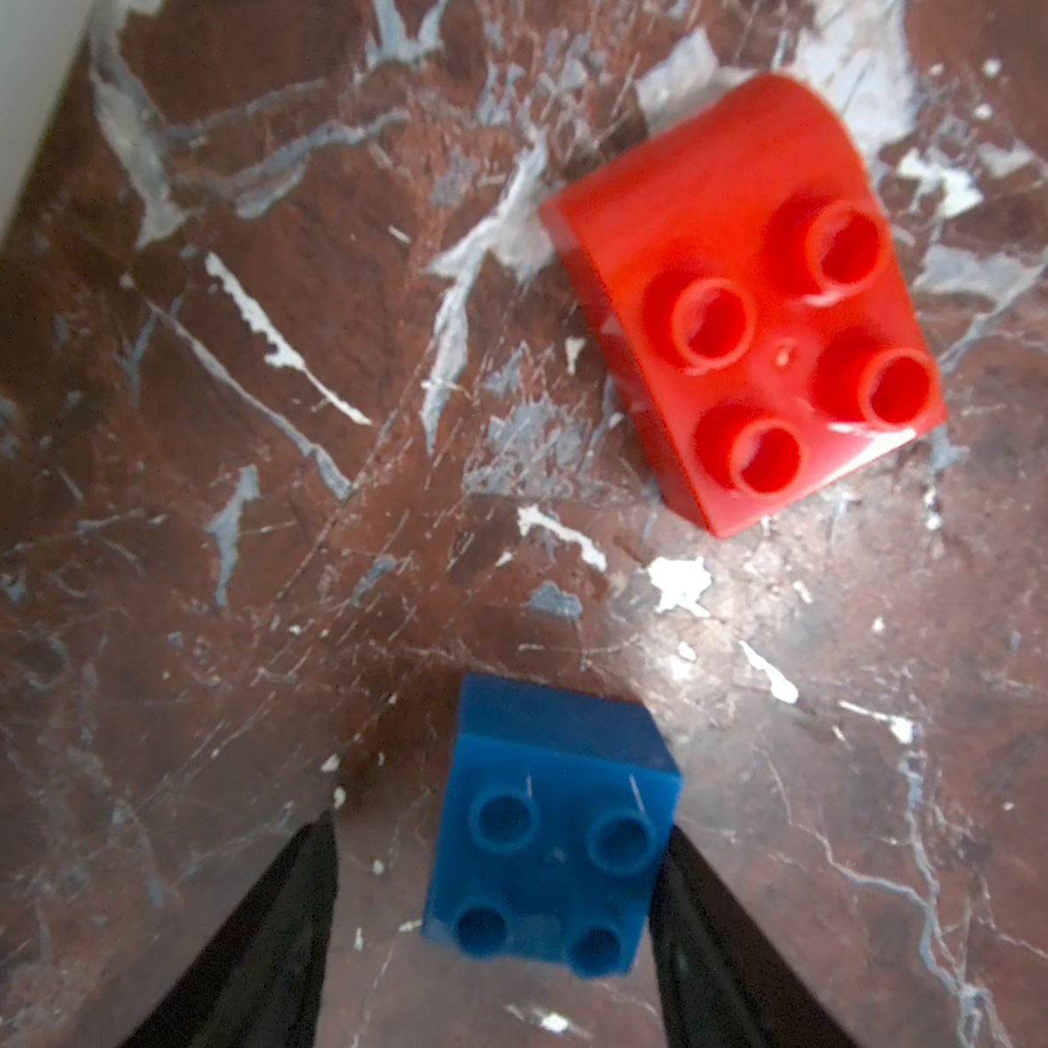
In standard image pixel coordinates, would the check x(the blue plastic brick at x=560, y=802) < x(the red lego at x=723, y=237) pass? yes
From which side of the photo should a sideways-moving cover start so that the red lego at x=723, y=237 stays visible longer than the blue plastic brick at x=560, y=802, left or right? left
